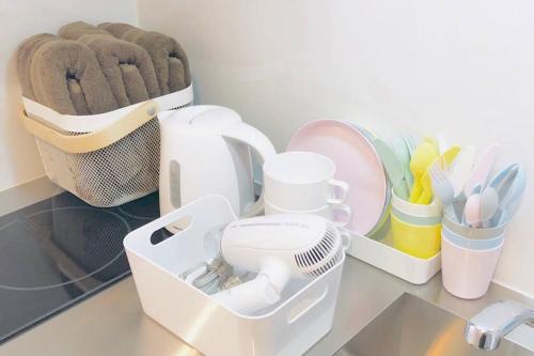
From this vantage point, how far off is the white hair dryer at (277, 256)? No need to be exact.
approx. 118 cm

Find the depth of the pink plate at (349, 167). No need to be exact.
approx. 141 cm

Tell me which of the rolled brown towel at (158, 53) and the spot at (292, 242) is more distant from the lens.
the rolled brown towel at (158, 53)

